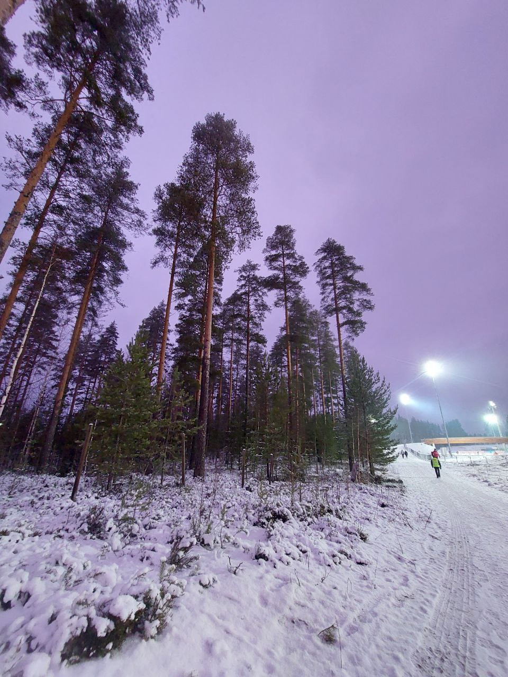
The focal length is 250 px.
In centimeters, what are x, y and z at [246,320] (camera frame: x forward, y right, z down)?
(2020, -62, -148)

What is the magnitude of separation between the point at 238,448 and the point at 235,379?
44.8 feet

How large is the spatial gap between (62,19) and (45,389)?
13.1 meters

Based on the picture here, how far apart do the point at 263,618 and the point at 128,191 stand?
17.8 meters

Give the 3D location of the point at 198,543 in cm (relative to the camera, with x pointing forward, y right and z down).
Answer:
(493, -109, 406)

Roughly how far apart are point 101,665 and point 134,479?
10361 mm

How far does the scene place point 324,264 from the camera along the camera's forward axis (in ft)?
65.2

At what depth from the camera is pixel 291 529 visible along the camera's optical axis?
5.94 metres

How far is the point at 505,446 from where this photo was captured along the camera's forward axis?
136 ft

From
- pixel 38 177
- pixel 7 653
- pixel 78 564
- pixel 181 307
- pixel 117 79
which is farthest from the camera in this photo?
pixel 181 307

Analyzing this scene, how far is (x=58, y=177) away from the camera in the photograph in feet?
33.9

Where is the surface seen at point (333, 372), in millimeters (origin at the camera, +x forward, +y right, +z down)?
(29953, 9507, 4038)

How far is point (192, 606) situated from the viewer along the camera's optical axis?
10.5ft

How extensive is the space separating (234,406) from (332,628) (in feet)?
86.9

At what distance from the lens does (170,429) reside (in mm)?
12812

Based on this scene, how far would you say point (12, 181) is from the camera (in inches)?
387

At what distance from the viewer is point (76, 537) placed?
4.79m

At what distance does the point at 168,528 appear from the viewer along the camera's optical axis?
5.59 m

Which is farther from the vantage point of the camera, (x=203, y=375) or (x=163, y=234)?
(x=163, y=234)

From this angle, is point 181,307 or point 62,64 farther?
point 181,307

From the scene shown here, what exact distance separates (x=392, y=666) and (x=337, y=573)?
199 centimetres

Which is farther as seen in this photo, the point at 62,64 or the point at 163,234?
the point at 163,234

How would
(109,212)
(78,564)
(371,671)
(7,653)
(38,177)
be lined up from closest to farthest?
(7,653), (371,671), (78,564), (38,177), (109,212)
